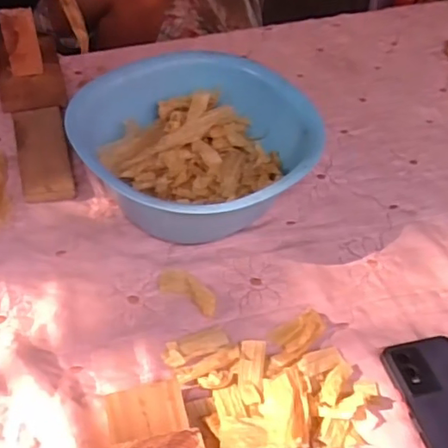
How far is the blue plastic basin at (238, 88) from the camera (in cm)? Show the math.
Edge pixels: (67, 138), (325, 138)
Actual size ≈ 30.7 cm
Apparent size = 325 - 67 = 258 px
Focal length ≈ 550 px
Depth = focal length · actual size / apparent size = 550 · 30.7 / 258 = 65.4 cm
